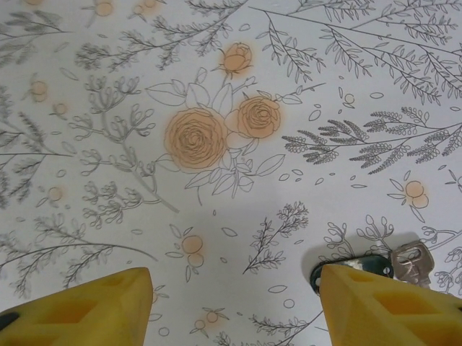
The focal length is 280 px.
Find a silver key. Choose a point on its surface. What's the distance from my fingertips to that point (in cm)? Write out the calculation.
Where the fingertips would meet: pixel (236, 280), depth ≈ 9.3 cm
Silver key: pixel (413, 262), depth ≈ 16.6 cm
Ahead = object depth − fingertip depth = 16.6 − 9.3 = 7.3 cm
Right of the fingertips ≈ 10.6 cm
Down from the fingertips ≈ 1.8 cm
Straight-line distance = √(ahead² + right² + down²) = √(7.3² + 10.6² + 1.8²) = 13.0 cm
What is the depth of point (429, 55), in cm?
17.0
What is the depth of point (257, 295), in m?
0.172
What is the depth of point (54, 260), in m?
0.178
